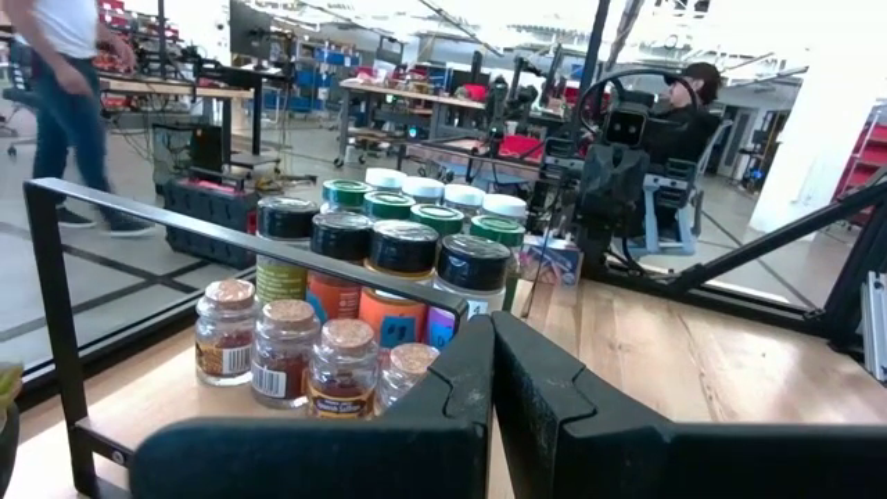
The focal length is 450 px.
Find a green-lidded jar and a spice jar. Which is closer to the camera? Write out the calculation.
Green-lidded jar: at (385, 205), depth ≈ 36.4 cm
Spice jar: at (226, 305), depth ≈ 26.9 cm
Depths: 26.9 < 36.4
Answer: spice jar
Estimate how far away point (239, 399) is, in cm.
27.1
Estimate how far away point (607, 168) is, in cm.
52.8
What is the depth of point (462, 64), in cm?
433.1
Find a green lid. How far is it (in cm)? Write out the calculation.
Pixel: (501, 229)
Opposite edges: (471, 220), (522, 237)
Size in the image = √((522 - 471)² + (237 - 220)²) = 54 px
True size ≈ 4.3 cm
Depth = focal length × true size / size in the image = 450 × 4.3 / 54 = 35.8 cm
